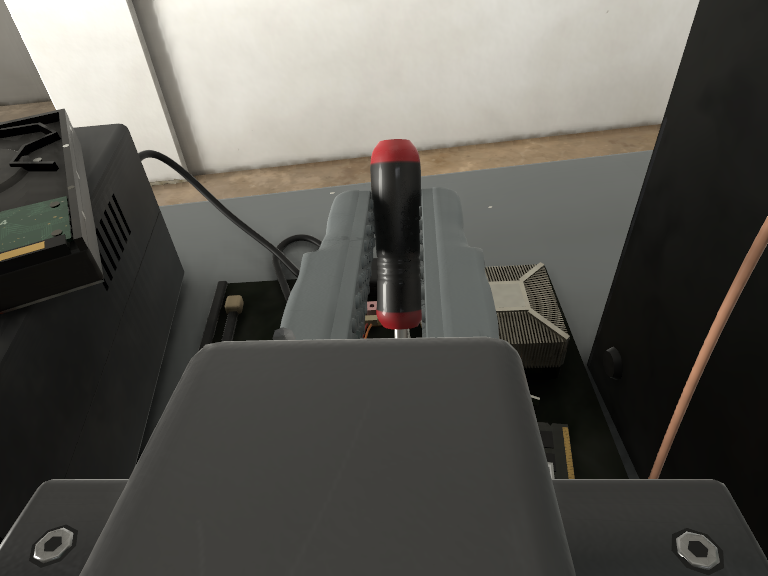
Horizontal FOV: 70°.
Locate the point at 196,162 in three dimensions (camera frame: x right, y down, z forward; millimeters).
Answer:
(-694, -465, 2022)

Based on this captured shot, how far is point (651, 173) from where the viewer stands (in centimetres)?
26.7

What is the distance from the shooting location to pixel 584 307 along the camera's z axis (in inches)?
16.25

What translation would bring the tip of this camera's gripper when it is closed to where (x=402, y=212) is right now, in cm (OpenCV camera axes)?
(0.1, 0.1, -0.9)

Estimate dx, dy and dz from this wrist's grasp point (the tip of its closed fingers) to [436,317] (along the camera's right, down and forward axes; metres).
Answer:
(0.006, 0.028, -0.059)

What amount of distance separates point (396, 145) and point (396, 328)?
54 mm

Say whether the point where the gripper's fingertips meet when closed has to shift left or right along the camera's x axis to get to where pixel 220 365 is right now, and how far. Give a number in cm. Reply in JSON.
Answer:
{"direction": "left", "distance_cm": 1.9}

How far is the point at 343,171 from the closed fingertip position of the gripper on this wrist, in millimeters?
1908

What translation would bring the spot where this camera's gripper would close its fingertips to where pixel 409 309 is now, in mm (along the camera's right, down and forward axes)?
(4, 29, -4)

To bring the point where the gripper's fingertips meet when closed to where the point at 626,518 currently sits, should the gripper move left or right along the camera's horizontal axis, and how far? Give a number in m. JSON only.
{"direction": "right", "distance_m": 0.022}

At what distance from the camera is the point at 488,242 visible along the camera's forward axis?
477mm

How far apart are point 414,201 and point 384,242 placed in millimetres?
15

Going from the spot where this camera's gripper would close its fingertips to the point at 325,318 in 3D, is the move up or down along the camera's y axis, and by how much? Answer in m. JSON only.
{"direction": "down", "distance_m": 0.029}

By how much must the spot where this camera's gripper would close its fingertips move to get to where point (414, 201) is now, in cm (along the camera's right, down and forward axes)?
(0.5, -0.3, -0.7)

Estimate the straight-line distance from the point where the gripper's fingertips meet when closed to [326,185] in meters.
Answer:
1.836

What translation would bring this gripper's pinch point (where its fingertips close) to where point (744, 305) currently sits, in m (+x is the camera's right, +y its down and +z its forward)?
(0.134, 0.029, 0.043)

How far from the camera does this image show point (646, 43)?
194.5 cm

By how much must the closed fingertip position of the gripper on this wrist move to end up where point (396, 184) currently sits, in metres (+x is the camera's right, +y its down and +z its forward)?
(0.000, -0.007, -0.010)

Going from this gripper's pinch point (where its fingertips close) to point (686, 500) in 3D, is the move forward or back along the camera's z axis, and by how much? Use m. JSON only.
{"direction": "back", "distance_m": 0.108}
